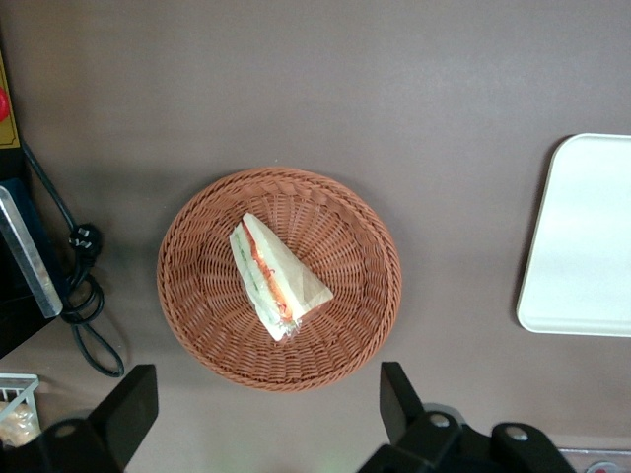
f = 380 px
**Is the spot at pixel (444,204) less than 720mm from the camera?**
yes

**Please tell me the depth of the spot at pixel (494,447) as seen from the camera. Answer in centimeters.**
9.9cm

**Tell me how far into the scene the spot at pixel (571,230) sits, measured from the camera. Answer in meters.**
0.488m

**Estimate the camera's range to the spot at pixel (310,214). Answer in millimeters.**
472mm

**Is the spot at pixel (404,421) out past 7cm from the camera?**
yes

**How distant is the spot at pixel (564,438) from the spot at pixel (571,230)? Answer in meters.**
0.343m

